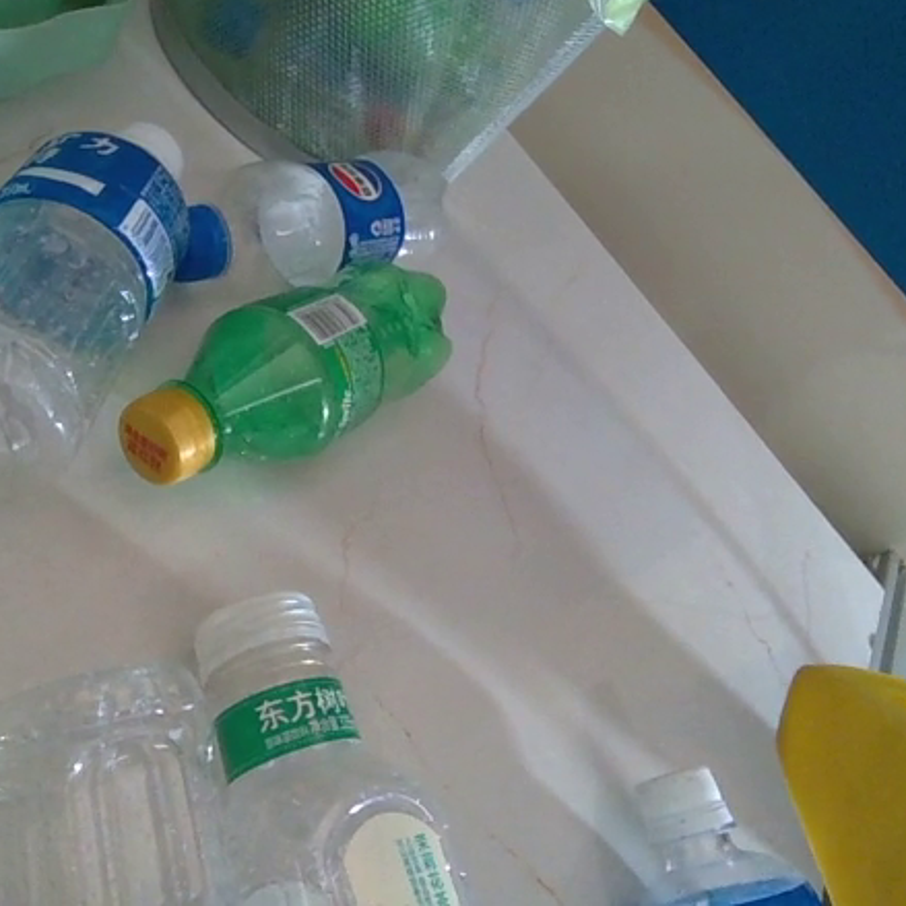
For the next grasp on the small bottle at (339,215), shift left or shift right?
left
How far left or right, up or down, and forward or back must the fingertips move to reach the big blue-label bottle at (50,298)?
left: 9.1 centimetres, then up: 0.0 centimetres, then forward: 15.3 centimetres
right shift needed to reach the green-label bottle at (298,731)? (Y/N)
N
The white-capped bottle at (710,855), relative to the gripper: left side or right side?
right
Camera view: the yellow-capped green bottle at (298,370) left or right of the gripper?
left
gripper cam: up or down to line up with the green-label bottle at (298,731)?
down
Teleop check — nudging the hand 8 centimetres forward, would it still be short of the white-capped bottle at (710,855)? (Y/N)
Y
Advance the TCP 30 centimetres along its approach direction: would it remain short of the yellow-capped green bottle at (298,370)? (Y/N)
N
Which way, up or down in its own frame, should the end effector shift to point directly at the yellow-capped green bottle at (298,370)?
down
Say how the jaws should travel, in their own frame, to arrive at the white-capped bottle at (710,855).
right: 12.5 centimetres, then down: 20.1 centimetres, then forward: 12.5 centimetres
